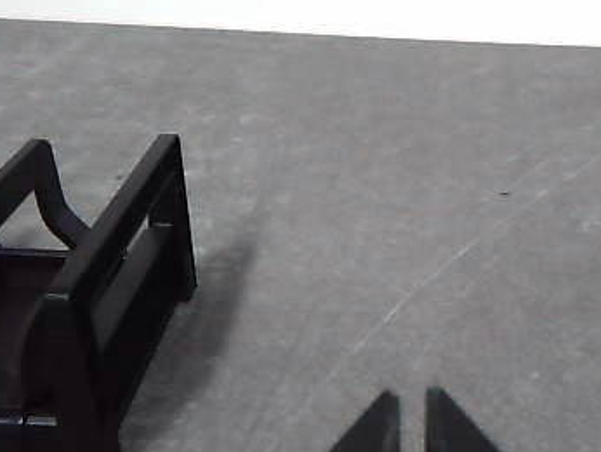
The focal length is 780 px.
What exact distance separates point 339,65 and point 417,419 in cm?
40.2

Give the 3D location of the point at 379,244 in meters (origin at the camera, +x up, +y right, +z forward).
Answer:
(-0.009, 0.041, 0.404)

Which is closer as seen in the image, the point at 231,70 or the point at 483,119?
the point at 483,119

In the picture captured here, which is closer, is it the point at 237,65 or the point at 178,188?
the point at 178,188

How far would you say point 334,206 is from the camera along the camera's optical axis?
440 millimetres

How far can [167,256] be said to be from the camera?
34.5 cm

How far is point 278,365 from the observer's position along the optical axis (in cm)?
32.7

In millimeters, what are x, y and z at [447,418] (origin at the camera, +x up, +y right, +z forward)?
(-27, 20, 107)

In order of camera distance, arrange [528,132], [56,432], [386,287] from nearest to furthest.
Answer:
[56,432]
[386,287]
[528,132]

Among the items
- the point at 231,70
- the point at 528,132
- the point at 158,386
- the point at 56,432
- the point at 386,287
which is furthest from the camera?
the point at 231,70

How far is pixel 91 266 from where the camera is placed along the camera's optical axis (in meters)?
0.258

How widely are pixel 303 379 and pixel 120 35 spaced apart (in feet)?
1.549

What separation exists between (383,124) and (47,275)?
0.847 feet

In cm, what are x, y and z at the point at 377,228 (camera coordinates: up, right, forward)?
(-0.1, 4.1, 41.8)

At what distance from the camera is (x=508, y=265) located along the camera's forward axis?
382mm

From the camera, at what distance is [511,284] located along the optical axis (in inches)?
14.52

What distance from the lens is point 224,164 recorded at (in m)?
0.487

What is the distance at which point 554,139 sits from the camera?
1.672 ft

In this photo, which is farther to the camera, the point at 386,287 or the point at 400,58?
the point at 400,58

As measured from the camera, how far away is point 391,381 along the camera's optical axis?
315 millimetres

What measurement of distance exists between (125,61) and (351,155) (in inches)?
9.58

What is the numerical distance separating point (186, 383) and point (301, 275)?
0.085m

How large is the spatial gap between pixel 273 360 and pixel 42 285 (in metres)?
0.106
